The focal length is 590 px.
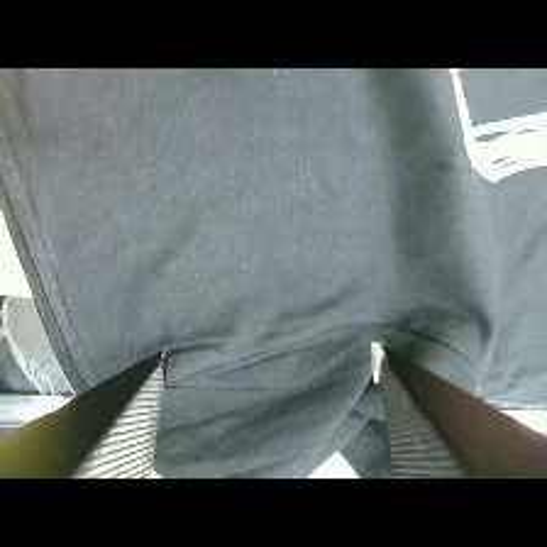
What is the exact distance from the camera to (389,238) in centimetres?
27.5

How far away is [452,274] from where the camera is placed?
0.934 feet

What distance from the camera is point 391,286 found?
0.939 ft

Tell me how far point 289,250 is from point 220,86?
2.94 inches

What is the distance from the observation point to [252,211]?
244 mm

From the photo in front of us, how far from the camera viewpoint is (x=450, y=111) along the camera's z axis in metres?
0.249

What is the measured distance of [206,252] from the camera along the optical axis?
244 millimetres

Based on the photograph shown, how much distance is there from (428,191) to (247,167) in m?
0.086

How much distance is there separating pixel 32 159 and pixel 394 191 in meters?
0.153

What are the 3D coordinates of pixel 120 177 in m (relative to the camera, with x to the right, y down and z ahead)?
(-0.051, -0.040, 0.222)

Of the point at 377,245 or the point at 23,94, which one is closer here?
the point at 23,94

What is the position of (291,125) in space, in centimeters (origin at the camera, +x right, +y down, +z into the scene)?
(1.5, -6.4, 23.7)

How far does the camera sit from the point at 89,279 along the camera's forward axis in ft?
0.765

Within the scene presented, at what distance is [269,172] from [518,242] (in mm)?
150

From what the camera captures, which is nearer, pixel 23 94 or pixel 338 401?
pixel 23 94

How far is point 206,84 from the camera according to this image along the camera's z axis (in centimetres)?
21.9

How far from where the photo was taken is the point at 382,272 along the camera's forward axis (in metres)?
0.281

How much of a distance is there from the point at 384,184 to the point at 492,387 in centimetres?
15.9

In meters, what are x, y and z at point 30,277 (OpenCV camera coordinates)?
(-0.087, -0.002, 0.227)

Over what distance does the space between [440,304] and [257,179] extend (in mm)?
118
